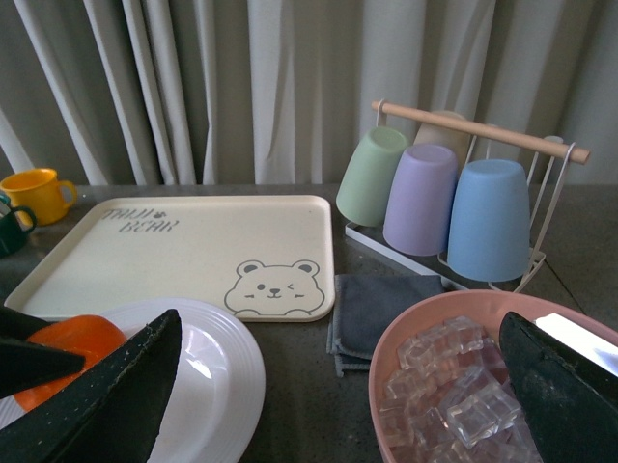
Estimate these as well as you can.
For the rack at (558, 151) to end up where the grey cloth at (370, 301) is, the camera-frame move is 16.8cm to the left, 15.1cm down and 6.3cm forward.
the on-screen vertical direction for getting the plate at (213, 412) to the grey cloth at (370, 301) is up
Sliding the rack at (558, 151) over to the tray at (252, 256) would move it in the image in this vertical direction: down.
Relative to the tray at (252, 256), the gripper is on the right.
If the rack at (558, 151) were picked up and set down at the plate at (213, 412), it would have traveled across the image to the left.
